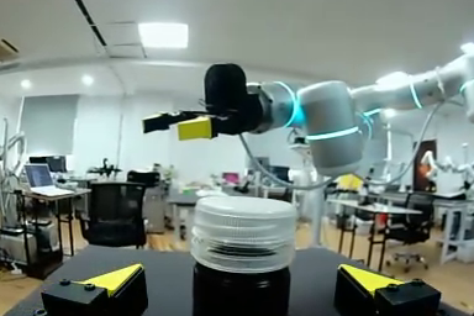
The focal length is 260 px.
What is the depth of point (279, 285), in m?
0.084
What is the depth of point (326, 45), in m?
2.582
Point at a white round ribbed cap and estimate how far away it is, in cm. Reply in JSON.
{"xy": [242, 235], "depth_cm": 7.9}
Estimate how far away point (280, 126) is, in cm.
48.1
